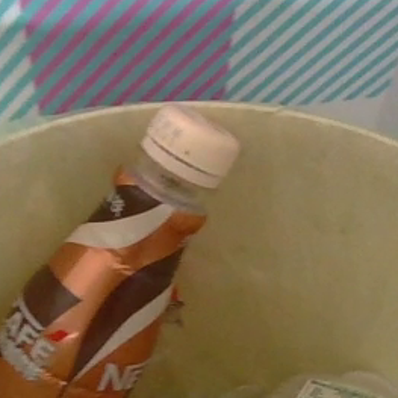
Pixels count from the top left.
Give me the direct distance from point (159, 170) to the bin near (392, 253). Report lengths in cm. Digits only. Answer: 10.4
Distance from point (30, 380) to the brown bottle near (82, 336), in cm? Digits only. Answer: 2.6
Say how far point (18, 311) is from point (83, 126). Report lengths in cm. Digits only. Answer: 7.2
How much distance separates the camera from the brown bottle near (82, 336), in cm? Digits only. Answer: 20.9
